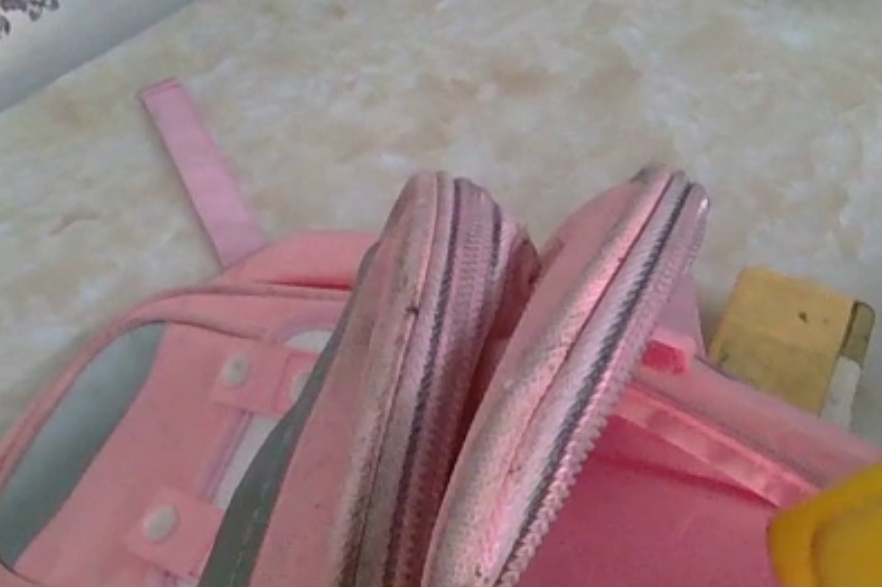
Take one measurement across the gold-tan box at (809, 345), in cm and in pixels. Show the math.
True size ≈ 6.0 cm
Edge pixels: (726, 310), (860, 367)
Apparent size = √((860 − 726)² + (367 − 310)²) = 146 px
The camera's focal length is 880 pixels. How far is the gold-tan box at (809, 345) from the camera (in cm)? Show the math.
Distance from the camera = focal length × true size / apparent size = 880 × 6.0 / 146 = 36.2 cm
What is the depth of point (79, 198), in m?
0.506
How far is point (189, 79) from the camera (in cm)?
56.1
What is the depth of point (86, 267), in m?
0.477
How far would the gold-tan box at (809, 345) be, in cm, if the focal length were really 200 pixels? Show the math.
Distance from the camera = focal length × true size / apparent size = 200 × 6.0 / 146 = 8.2 cm
